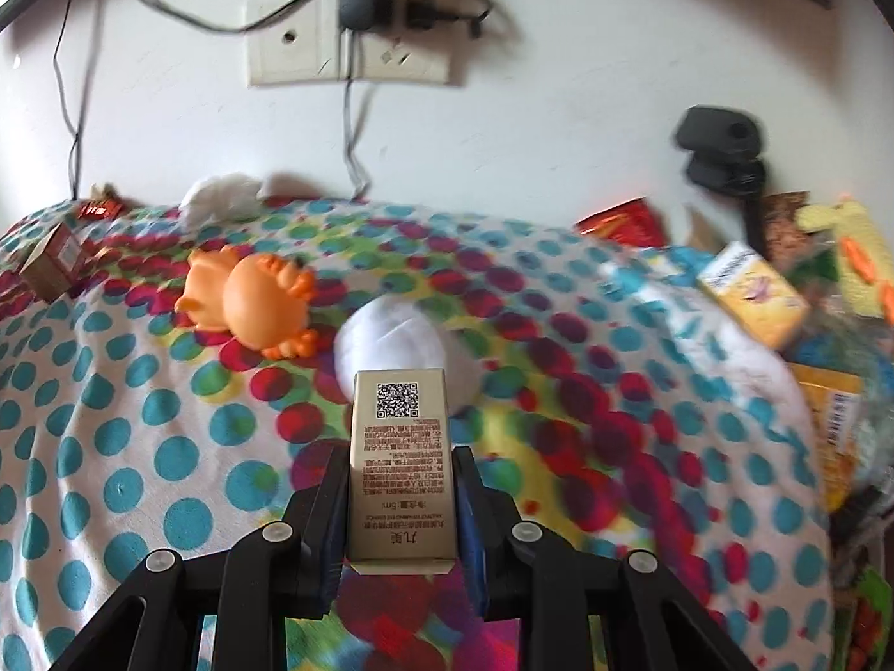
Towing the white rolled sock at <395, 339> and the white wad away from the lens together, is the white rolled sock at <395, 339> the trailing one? yes
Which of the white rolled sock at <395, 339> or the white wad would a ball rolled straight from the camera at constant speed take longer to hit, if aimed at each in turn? the white wad
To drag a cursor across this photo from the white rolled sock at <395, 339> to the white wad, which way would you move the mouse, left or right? left
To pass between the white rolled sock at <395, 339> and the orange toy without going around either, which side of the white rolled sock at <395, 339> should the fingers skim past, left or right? left
